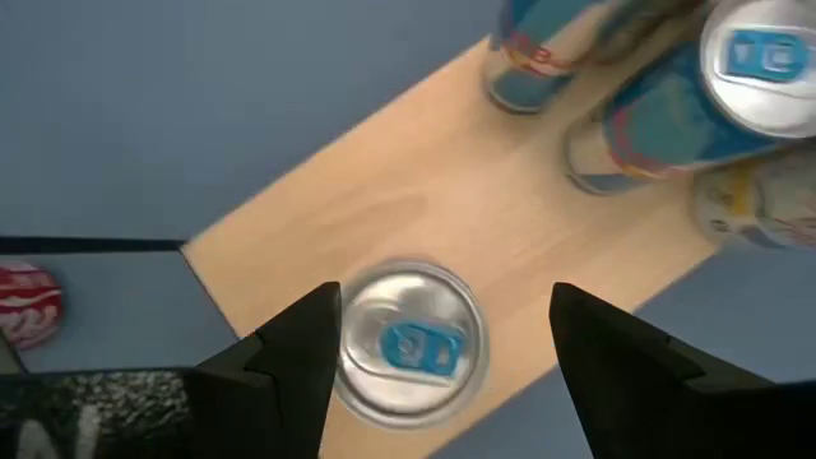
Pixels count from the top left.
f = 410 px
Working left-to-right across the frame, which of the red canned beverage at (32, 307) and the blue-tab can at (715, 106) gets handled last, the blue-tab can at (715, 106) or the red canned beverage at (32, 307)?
The blue-tab can
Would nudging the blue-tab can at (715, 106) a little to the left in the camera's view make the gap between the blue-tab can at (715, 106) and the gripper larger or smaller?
Smaller
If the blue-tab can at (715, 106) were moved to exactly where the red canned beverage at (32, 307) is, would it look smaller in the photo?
Yes
